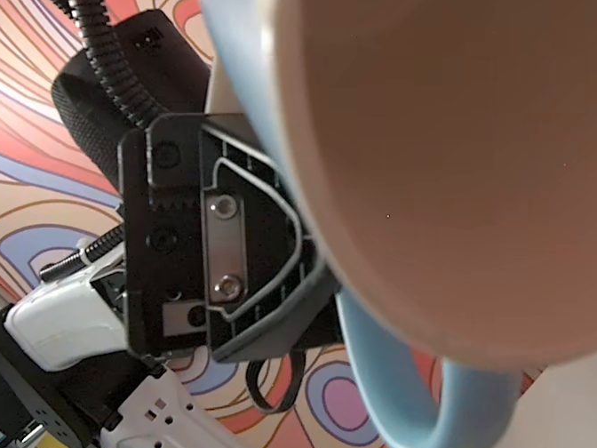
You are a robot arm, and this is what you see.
The camera depth at point x=79, y=302 is 39.4 cm.
In this image, point x=294, y=438 is behind point x=176, y=396 by roughly 33.4 cm.
The range from the camera to point x=458, y=438 is 8.7 cm.
Looking at point x=101, y=272 and point x=104, y=28, what sits nearer the lens is point x=104, y=28.
Along the camera's viewing axis, point x=104, y=218 is 86.5 cm out.
As the crow flies, point x=458, y=438 to point x=176, y=396 is 47.3 cm.
